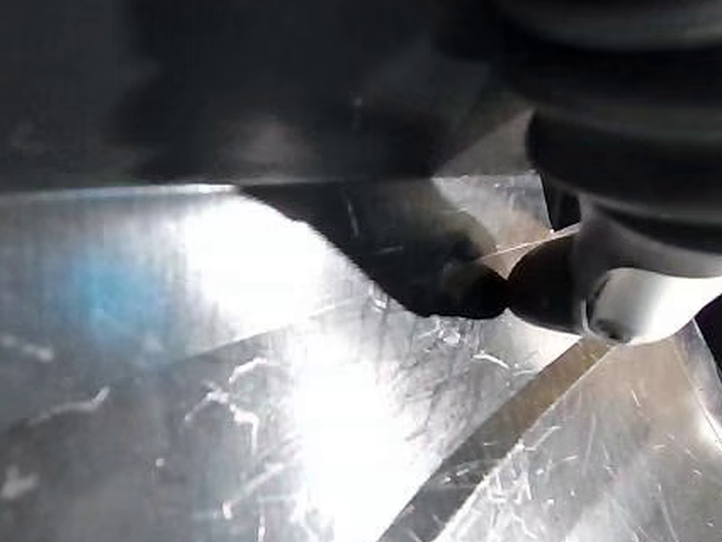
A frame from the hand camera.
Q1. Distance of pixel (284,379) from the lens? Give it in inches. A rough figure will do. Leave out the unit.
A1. 3

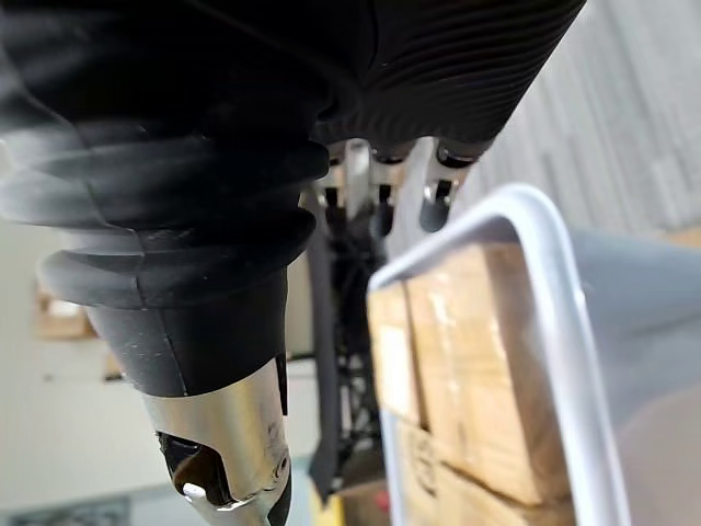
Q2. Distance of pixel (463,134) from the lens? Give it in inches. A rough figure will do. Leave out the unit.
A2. 4

